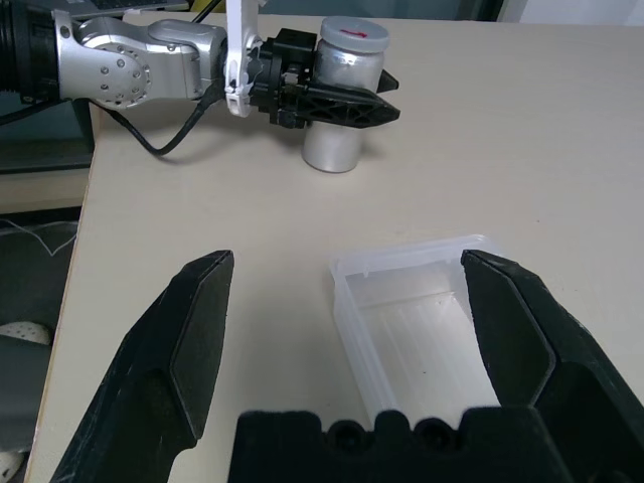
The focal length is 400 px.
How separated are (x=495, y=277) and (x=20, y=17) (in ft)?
1.035

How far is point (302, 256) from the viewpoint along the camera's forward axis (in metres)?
0.281

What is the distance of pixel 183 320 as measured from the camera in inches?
3.40

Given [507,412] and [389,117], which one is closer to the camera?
[507,412]

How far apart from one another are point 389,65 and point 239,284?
450 mm

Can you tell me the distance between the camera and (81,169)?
144.0 cm

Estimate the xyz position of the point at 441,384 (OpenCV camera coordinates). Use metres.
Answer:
(0.068, 0.078, 0.213)

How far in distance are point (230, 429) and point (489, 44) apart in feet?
2.461

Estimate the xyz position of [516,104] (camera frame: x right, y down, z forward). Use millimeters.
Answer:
(260, -176, 509)

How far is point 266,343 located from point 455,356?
0.110 metres

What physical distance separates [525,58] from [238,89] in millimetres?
572

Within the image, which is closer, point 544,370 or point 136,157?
point 544,370

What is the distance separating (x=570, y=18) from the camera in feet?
4.207

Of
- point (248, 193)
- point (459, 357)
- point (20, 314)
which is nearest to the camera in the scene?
point (459, 357)

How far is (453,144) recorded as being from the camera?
16.40 inches

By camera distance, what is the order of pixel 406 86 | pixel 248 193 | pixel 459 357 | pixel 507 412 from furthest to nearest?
pixel 406 86
pixel 248 193
pixel 459 357
pixel 507 412

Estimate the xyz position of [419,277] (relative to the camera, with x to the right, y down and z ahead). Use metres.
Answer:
(0.067, 0.024, 0.256)

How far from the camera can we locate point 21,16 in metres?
0.251

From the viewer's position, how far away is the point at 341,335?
0.768 ft

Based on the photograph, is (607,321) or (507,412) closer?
(507,412)

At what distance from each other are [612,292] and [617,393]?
259 millimetres

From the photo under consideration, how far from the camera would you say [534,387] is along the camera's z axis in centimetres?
8.2

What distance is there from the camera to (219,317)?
10.8 centimetres
